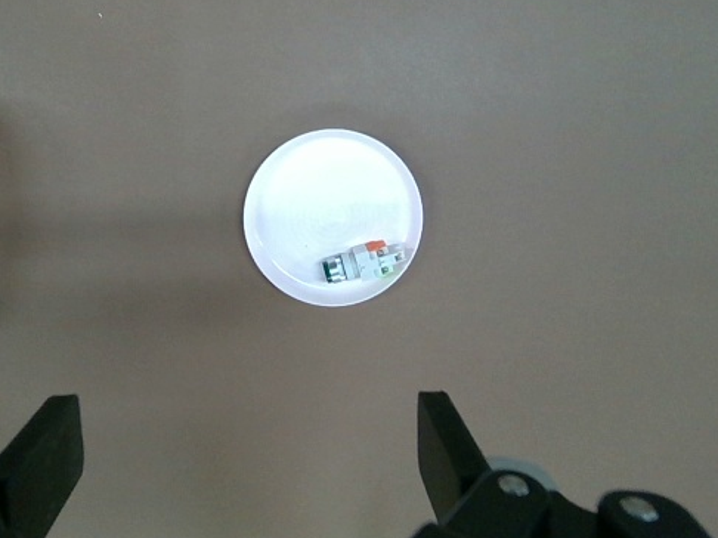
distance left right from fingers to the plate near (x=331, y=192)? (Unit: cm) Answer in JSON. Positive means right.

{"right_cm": 6.2}

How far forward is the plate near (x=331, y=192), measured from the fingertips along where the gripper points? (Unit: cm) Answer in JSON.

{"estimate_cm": 44.1}

